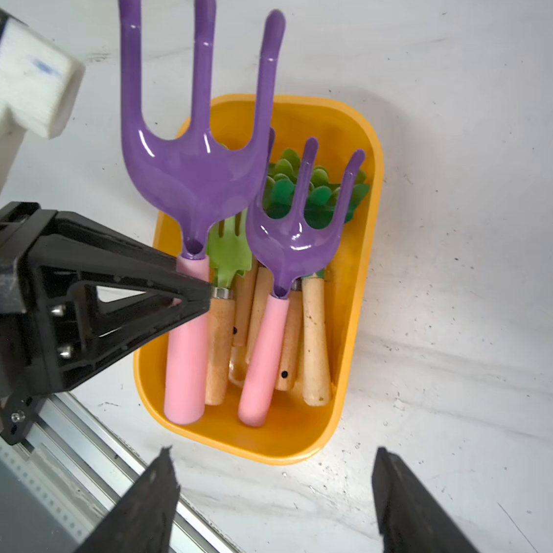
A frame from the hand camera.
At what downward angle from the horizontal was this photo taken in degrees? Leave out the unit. 75
